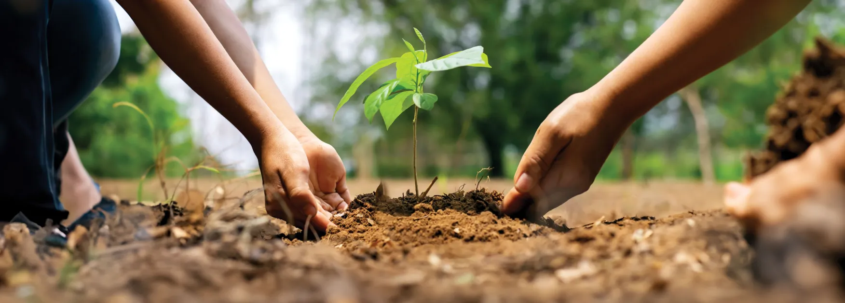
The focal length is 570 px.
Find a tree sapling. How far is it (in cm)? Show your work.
Pixel: (410, 84)
Edges: (332, 117), (481, 47)
Span in the image = √((481 - 332)² + (117 - 47)²) = 165 px
True span ≈ 16.0 cm
Depth = focal length · true span / span in the image = 570 · 16.0 / 165 = 55.3 cm
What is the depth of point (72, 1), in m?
0.73
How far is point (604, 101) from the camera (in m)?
0.56
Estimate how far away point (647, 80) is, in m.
0.54
